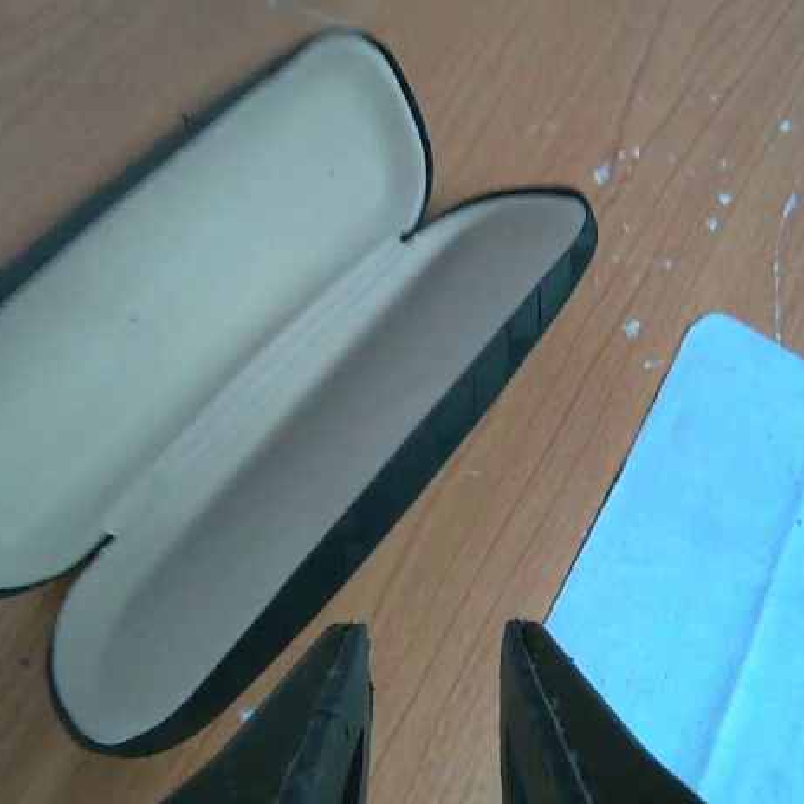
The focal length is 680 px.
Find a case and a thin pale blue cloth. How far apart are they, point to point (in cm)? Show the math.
Case: pixel (201, 394), depth ≈ 17.9 cm
Thin pale blue cloth: pixel (771, 602), depth ≈ 18.5 cm
Gap in the image plane ≈ 16.5 cm
Depth gap = 18.5 − 17.9 = 0.6 cm
Distance = √(gap in the image plane² + depth gap²) = √(16.5² + 0.6²) = 16.5 cm
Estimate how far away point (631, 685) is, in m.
0.173
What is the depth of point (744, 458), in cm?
19.8
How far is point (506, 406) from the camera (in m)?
0.192
